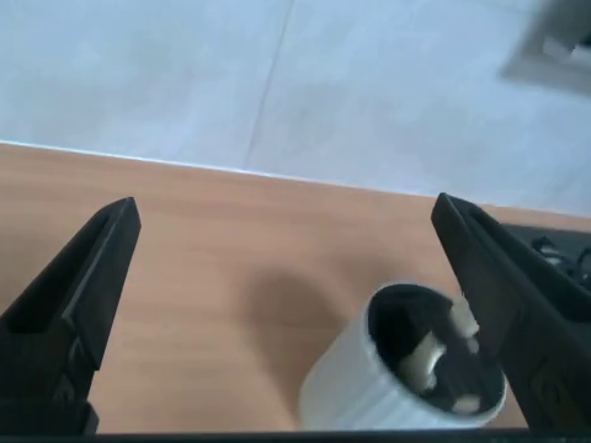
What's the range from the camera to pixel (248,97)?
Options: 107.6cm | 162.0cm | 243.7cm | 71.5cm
71.5cm
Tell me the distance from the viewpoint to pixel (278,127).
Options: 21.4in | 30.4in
30.4in
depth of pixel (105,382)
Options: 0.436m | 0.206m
0.436m
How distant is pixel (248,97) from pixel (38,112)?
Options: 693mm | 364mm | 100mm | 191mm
364mm
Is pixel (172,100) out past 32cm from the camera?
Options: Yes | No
Yes
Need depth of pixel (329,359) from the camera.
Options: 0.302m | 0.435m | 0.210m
0.435m
